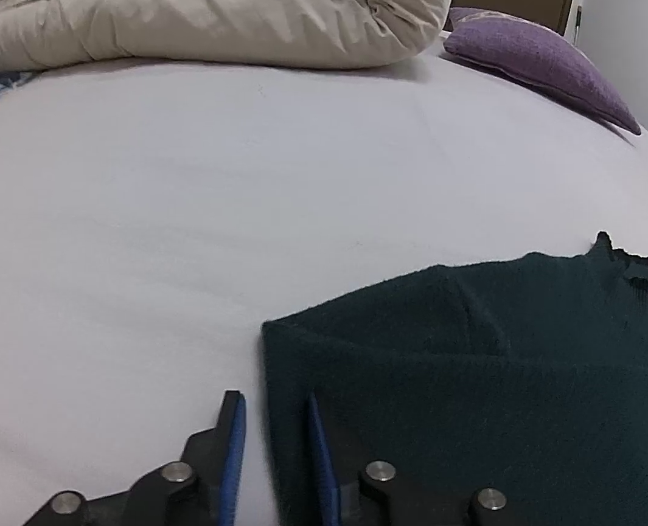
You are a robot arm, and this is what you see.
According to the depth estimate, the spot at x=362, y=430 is 112 mm from the camera.
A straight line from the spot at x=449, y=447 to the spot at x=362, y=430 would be 31 mm long.
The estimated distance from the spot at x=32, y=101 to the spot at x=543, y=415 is 556 mm.
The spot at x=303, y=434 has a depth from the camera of 109 mm.
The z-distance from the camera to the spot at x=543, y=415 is 119 mm.
